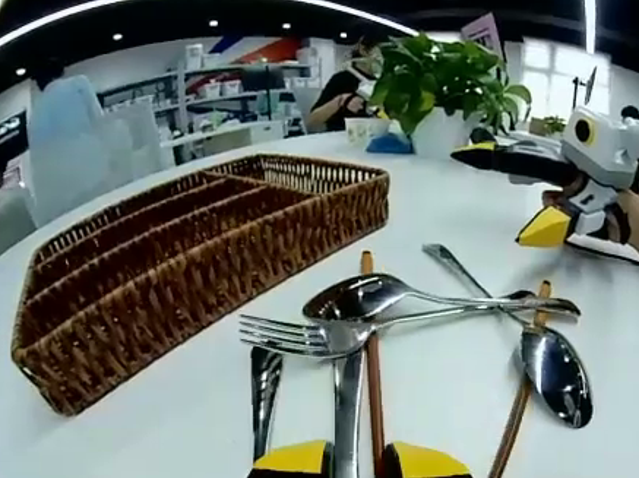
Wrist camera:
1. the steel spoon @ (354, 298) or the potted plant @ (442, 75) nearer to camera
steel spoon
